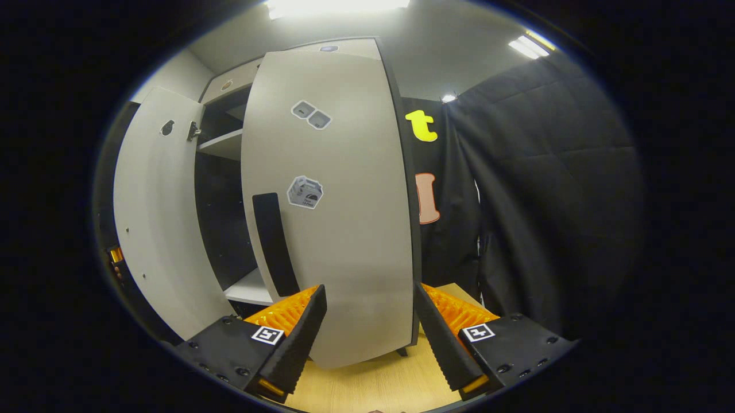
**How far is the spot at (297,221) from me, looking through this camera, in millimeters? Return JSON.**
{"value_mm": 266}

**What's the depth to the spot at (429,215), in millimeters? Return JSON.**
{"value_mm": 1006}

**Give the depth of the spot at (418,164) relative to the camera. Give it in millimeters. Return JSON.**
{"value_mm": 995}

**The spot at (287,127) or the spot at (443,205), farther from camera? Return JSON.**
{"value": "spot at (443,205)"}

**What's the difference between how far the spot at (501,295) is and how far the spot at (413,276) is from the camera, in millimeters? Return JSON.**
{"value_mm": 402}

